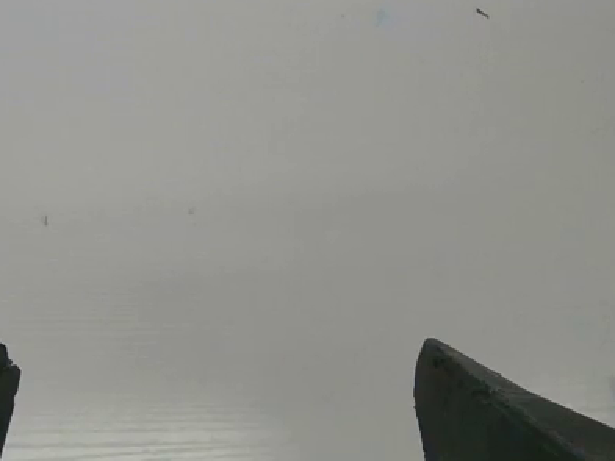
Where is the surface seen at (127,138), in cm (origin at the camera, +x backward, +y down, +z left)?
(-44.5, -6.1, 12.0)

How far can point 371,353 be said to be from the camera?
421mm

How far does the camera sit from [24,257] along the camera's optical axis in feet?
1.296

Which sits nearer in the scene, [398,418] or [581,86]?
[398,418]

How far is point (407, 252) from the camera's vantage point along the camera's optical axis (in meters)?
0.457

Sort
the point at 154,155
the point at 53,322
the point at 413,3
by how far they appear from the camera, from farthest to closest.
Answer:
the point at 413,3 > the point at 154,155 > the point at 53,322

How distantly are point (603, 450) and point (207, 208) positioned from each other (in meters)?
0.366

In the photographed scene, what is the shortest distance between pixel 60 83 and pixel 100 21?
0.199 feet

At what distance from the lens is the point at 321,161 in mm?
472

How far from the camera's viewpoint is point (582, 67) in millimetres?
561

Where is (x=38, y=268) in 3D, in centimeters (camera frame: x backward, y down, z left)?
(-39.5, 2.3, 16.3)

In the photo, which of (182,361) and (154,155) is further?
(154,155)

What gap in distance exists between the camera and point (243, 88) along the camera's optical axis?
0.482 meters

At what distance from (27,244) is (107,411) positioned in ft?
0.376

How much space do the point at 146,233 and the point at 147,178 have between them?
3.9 centimetres

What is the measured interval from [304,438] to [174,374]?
0.084m

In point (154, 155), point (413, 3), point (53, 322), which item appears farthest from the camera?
point (413, 3)

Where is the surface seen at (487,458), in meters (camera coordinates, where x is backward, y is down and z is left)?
(-0.106, 0.035, -0.027)

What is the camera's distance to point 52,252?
0.401 metres

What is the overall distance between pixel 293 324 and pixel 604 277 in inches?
8.70

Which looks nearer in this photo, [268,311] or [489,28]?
[268,311]

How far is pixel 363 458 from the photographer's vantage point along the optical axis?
39.3 centimetres

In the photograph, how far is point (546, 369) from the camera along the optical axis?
444 mm
